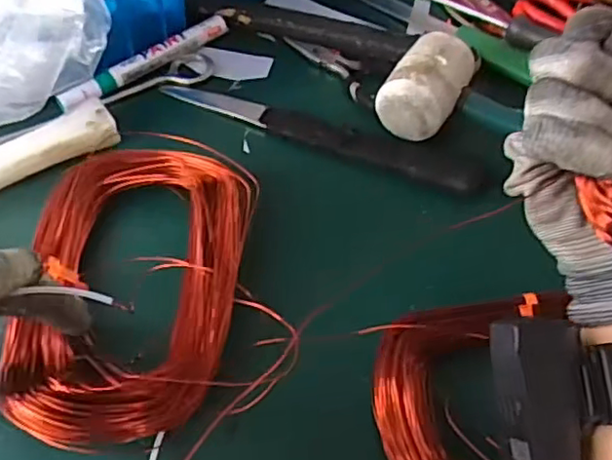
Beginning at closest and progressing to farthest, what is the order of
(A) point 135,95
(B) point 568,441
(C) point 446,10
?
(B) point 568,441, (A) point 135,95, (C) point 446,10

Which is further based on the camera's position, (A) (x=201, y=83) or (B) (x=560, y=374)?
(A) (x=201, y=83)

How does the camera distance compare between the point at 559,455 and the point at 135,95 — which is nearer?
the point at 559,455

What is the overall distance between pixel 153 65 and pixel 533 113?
11.71 inches

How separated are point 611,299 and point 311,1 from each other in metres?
0.359

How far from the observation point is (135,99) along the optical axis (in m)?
0.463

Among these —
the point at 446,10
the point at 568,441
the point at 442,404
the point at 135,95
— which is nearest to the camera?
the point at 568,441

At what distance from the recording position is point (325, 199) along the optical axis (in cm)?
42.0

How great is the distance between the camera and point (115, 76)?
1.506 ft

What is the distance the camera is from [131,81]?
1.528 ft

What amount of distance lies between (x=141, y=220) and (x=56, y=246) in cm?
5.6

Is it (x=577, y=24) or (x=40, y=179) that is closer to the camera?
(x=577, y=24)

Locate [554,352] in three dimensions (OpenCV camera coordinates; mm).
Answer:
(110, 54, 279)

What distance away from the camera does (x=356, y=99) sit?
45.5 centimetres

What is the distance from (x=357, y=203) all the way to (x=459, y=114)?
8.9cm

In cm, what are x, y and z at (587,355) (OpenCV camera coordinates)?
(12.4, 5.5, 27.8)

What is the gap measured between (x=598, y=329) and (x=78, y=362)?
0.852 ft

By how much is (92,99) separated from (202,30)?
0.103 m

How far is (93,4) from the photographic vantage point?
1.227 ft

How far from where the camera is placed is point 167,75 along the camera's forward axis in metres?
0.474

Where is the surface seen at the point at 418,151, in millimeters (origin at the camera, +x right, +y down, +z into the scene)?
(75, -52, 419)

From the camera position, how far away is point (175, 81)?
0.473 meters

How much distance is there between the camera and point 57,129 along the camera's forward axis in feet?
1.378
